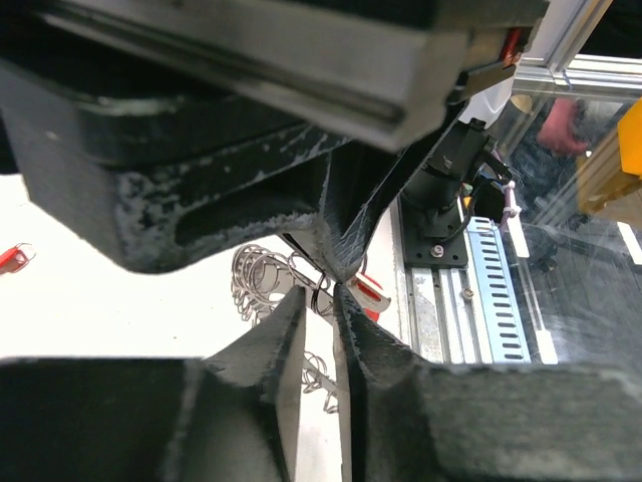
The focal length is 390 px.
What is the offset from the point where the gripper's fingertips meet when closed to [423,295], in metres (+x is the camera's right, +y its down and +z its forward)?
(0.107, 0.035, 0.263)

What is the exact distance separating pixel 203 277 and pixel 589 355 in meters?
0.395

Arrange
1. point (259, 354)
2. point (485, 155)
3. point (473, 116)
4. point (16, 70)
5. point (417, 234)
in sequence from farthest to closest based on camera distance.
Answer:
1. point (417, 234)
2. point (485, 155)
3. point (473, 116)
4. point (259, 354)
5. point (16, 70)

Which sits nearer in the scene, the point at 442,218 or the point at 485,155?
the point at 485,155

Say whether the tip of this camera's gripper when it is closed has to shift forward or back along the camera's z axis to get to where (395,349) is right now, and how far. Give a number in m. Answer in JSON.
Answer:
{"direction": "back", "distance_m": 0.063}

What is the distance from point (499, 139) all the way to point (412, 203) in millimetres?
211

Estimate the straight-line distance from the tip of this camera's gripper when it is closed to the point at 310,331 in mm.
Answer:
240

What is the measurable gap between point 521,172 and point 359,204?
1.589 feet

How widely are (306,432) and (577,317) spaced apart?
0.302 meters

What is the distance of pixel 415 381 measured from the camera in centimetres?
3.7

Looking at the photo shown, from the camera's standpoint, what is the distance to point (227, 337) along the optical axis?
14.58 inches

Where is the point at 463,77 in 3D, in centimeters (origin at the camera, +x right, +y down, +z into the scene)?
(2.3, -2.7, 6.3)

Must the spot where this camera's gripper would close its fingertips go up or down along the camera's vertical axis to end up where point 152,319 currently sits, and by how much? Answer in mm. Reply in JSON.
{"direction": "down", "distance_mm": 54}

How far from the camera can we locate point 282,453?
6.9cm

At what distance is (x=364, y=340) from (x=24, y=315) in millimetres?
404

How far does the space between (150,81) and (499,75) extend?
0.244 feet

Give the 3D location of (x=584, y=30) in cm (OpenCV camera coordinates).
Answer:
(40.2, -32.8, 59.5)

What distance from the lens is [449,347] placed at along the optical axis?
1.256ft

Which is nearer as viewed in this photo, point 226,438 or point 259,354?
point 226,438

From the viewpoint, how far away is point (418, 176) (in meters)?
0.423

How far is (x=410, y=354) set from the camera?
0.083m

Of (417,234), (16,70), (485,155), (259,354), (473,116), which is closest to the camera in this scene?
(16,70)

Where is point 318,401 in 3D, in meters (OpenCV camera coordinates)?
(-0.003, 0.138, 0.347)

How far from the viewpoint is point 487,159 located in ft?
1.185

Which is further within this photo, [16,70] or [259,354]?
[259,354]

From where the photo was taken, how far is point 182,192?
0.115 ft

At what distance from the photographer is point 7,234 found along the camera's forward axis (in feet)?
1.350
